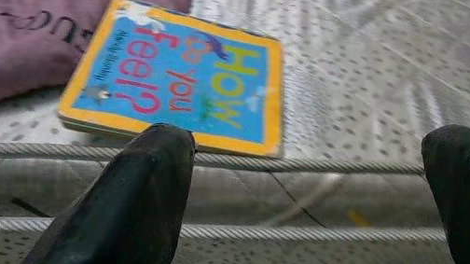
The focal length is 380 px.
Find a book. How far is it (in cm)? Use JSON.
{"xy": [155, 65], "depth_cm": 37.3}
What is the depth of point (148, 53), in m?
0.379
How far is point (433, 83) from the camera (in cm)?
45.2
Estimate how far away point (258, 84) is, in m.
0.403
